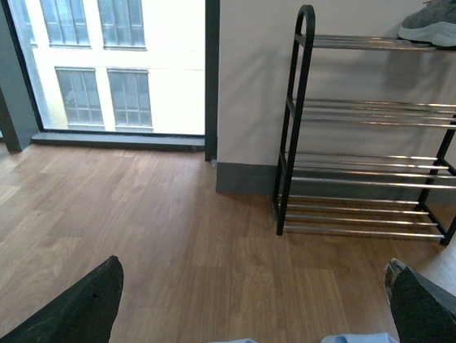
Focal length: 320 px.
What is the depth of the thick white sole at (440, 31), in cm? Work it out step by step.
True size ≈ 4.0 cm
Endpoints: (440, 22), (440, 45)
Apparent size = 45 - 22 = 23 px
Distance from the camera = focal length * true size / apparent size = 320 * 4.0 / 23 = 55.7 cm
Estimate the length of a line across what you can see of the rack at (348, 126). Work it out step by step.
True size ≈ 49.6 cm
Endpoints: (284, 118), (451, 141)
Apparent size = sqrt((451 - 284)^2 + (141 - 118)^2) = 169 px
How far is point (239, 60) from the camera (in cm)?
87.1
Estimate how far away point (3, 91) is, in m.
1.294
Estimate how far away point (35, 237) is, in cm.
90.3
